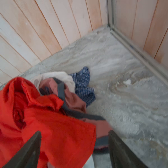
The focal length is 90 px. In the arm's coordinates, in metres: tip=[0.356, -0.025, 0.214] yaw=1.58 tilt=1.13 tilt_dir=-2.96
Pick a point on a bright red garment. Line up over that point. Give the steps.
Bright red garment: at (36, 116)
Where the gripper would land: (95, 145)
Error right in the picture: about -0.091 m
Error up in the picture: about 0.041 m
Picture right, in the arm's axes = (cos(yaw), sin(yaw)) = (cos(1.58), sin(1.58)) = (-0.009, 1.000)
Picture up, in the arm's axes = (-sin(yaw), cos(yaw)) = (-1.000, -0.009)
Move = error right * picture right + error up * picture up = -0.091 * (-0.009, 1.000) + 0.041 * (-1.000, -0.009) = (-0.040, -0.091) m
Target = tip + move = (0.356, -0.025) + (-0.040, -0.091) = (0.316, -0.116) m
Length of the move = sqrt((-0.040)^2 + (-0.091)^2) = 0.099 m
Already lined up (within 0.02 m)? 0.099 >= 0.02, so no
